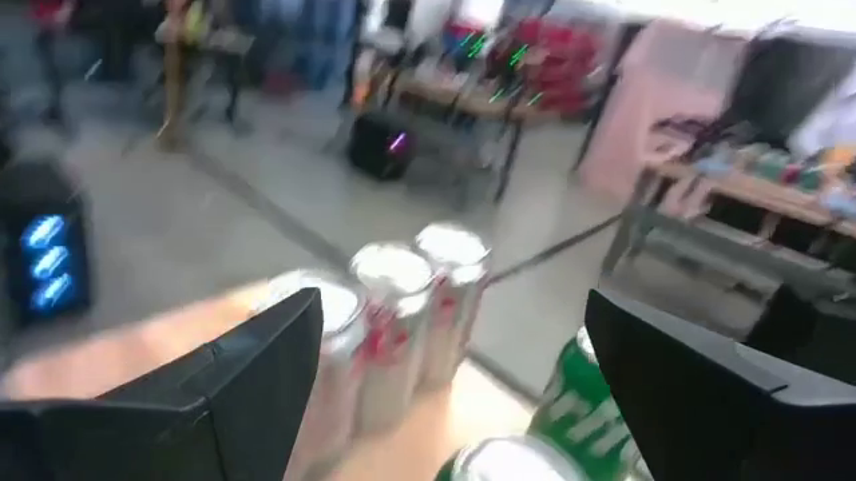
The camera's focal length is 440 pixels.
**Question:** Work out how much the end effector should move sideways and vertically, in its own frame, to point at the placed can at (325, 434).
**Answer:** left 6.7 cm; down 13.6 cm

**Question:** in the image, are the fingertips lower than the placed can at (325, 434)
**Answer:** no

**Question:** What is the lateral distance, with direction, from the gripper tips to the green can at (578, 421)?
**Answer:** right 7.6 cm

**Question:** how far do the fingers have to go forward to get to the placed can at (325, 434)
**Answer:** approx. 9.3 cm

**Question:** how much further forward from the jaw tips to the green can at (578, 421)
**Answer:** approx. 9.6 cm

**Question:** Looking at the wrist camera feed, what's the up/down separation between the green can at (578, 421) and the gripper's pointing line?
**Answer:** down 12.8 cm

